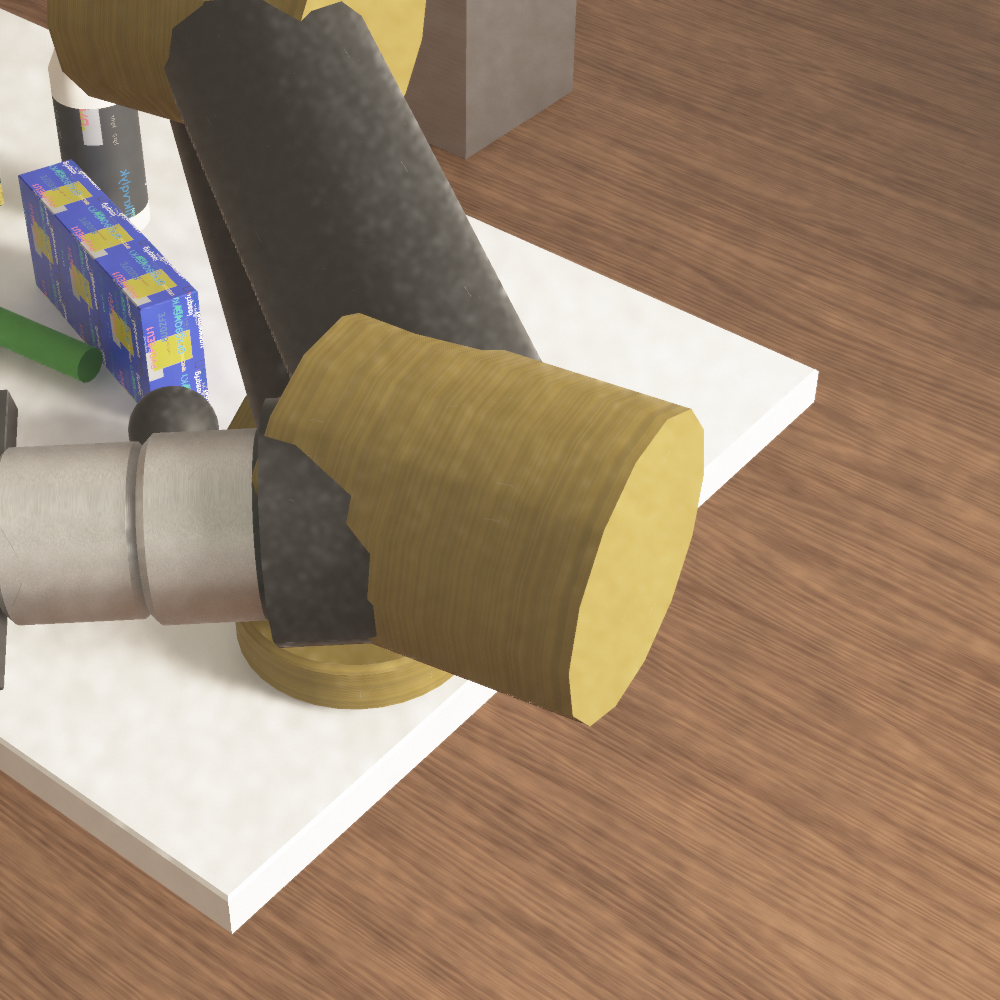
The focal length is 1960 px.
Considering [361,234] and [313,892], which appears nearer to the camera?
[361,234]

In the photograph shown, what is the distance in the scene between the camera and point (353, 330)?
2.131 feet

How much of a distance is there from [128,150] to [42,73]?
0.273 metres

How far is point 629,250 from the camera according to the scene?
281.7 centimetres

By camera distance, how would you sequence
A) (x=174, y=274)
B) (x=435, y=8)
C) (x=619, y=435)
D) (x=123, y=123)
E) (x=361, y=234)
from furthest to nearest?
(x=435, y=8), (x=123, y=123), (x=174, y=274), (x=361, y=234), (x=619, y=435)

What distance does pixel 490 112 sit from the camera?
2992 mm

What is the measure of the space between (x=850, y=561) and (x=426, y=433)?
1763mm

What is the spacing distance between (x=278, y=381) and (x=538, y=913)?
1.089m

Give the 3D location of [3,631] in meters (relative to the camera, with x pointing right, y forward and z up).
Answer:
(-0.164, 0.649, -0.043)

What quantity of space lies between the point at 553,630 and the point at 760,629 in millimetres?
1660

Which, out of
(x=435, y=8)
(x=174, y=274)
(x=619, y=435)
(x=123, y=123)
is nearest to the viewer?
(x=619, y=435)

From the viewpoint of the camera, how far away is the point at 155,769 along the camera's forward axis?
1.062m

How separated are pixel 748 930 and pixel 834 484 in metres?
0.697

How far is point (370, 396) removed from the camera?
62.7 cm

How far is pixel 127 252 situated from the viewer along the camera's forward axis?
1275 millimetres

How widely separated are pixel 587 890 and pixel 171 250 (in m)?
0.831

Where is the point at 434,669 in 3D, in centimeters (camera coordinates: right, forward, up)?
(-3.6, 109.5, -9.4)

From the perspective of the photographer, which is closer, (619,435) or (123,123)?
(619,435)

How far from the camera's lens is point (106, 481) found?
0.635 meters

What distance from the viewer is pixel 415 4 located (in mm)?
836

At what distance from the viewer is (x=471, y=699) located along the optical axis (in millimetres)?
1125

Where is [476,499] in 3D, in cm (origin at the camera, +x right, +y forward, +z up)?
(-0.7, 60.6, 0.0)
